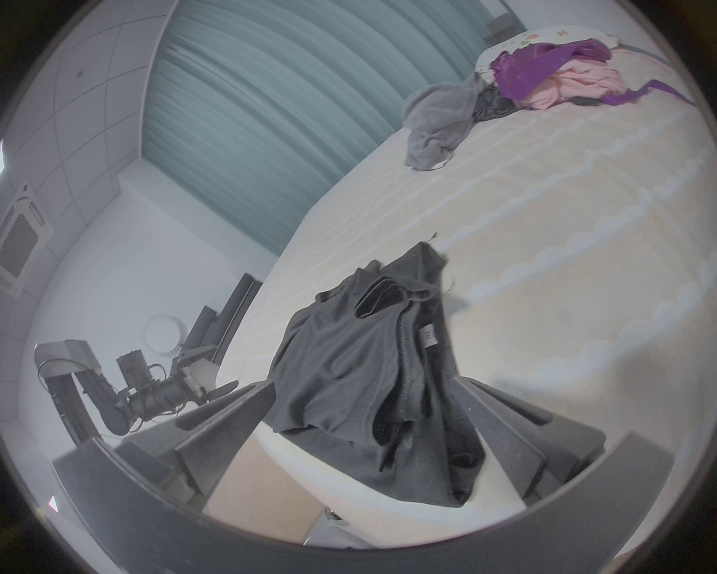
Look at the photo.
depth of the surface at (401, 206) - 12.7 in.
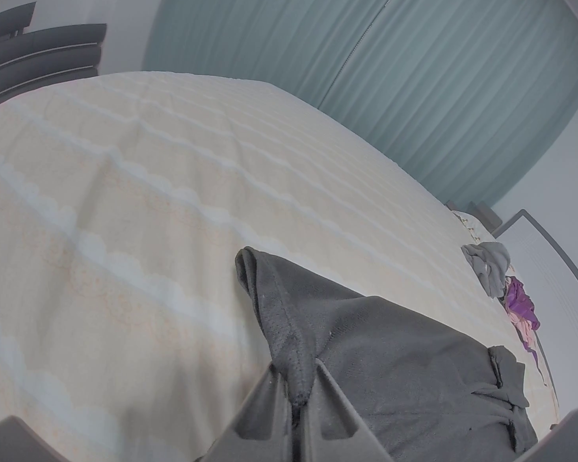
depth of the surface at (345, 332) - 4.9 in.
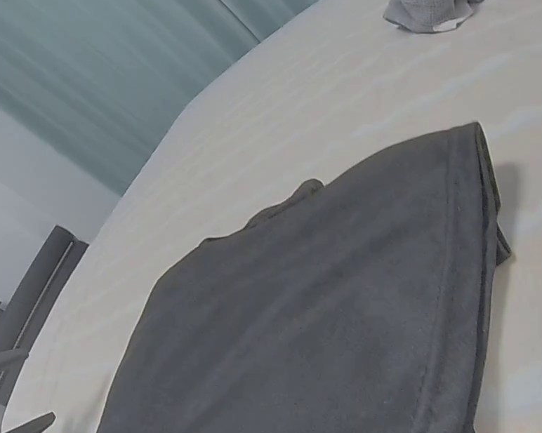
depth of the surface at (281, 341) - 6.4 in.
